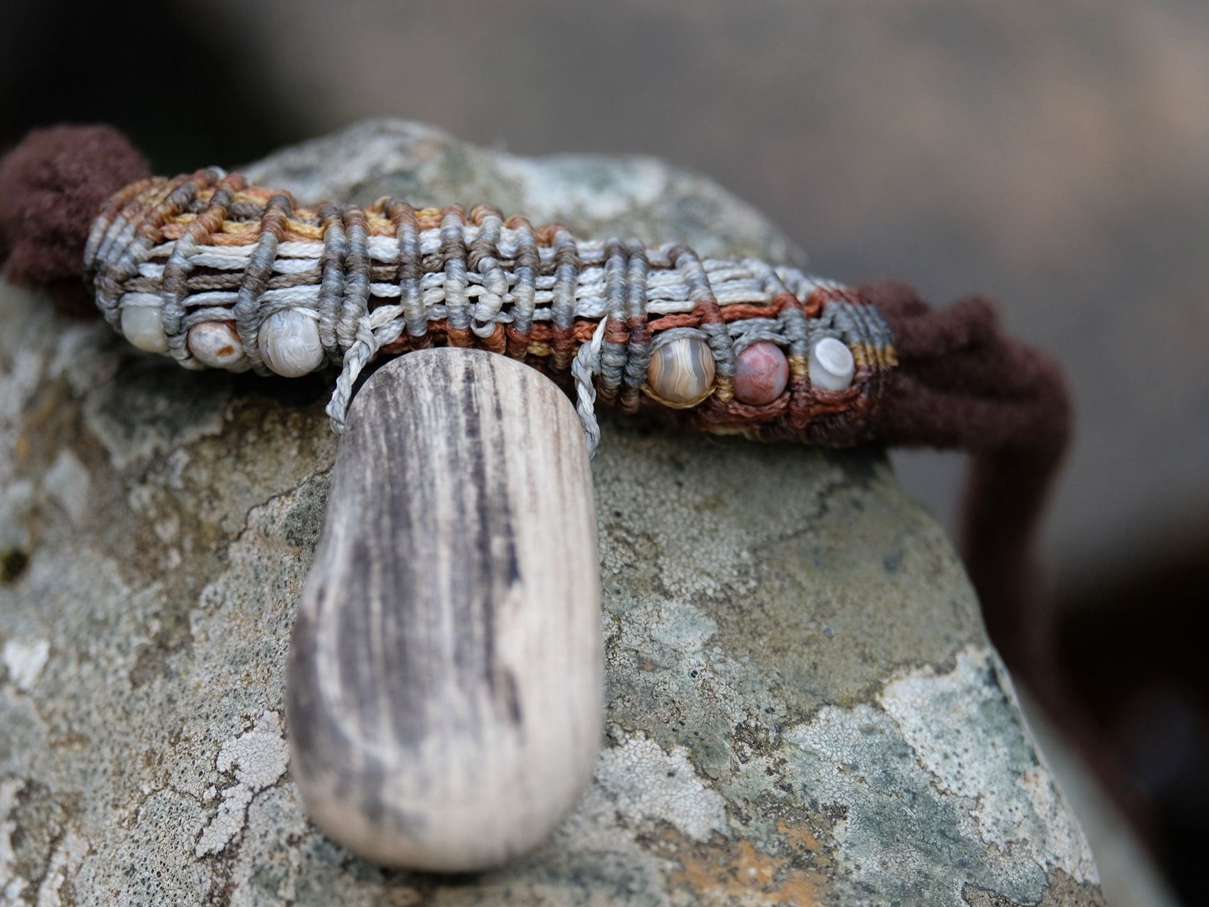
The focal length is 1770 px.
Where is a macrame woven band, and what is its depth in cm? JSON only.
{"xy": [482, 297], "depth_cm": 15.4}
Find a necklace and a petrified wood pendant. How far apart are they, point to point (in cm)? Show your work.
Necklace: at (560, 329), depth: about 15.6 cm
Petrified wood pendant: at (449, 617), depth: about 13.4 cm
Offset across the image: about 2.5 cm
Depth offset = 15.6 - 13.4 = 2.2 cm
Total distance = sqrt(offset across the image^2 + depth offset^2) = sqrt(2.5^2 + 2.2^2) = 3.3 cm
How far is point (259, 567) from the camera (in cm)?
16.2
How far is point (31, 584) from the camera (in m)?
0.18
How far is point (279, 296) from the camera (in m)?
0.15
